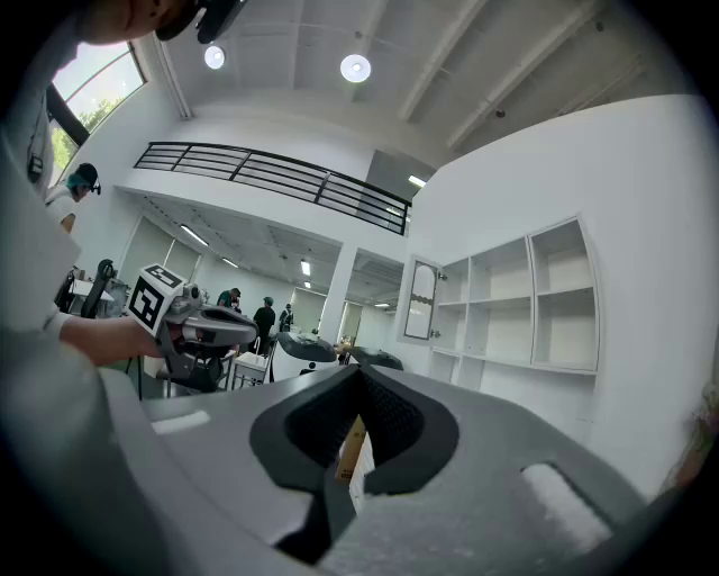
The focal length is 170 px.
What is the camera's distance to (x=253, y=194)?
6.633 feet

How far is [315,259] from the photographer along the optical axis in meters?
3.742

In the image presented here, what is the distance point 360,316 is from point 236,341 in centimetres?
666.1

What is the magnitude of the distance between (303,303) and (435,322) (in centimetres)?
549.7

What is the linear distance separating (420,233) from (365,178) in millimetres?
1733

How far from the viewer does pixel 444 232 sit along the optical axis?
67.53 inches

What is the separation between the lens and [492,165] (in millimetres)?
1142

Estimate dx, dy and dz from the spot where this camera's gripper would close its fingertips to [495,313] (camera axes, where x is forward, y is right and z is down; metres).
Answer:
(0.835, 0.898, 0.136)

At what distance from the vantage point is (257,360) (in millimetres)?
1905

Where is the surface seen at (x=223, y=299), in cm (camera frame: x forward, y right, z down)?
(335.6, -322.6, 35.9)

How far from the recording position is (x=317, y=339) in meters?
1.528

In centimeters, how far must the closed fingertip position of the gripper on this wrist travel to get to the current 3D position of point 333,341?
207.0

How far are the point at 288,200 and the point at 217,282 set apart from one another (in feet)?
18.076

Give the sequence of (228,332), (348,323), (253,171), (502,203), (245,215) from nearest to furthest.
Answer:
(228,332)
(502,203)
(245,215)
(253,171)
(348,323)

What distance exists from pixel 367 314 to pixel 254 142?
6.290 meters

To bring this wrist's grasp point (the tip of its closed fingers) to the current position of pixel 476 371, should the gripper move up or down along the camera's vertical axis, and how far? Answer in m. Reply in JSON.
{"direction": "down", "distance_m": 0.500}

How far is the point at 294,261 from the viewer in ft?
13.328

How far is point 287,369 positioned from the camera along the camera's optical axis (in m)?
1.169

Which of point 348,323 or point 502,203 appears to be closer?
point 502,203

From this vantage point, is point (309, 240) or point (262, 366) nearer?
point (262, 366)

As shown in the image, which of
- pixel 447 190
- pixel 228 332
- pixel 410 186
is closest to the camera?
pixel 228 332

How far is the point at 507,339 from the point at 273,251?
4.123 metres

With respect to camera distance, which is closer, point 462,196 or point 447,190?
point 462,196

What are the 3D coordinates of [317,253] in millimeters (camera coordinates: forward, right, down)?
(3482, -907, -647)

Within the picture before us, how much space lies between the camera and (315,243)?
3042mm

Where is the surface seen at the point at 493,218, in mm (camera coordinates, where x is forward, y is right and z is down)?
(1102, 1057, -522)

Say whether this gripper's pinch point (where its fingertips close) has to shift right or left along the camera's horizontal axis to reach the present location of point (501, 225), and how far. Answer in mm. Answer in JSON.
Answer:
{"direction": "right", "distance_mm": 1061}
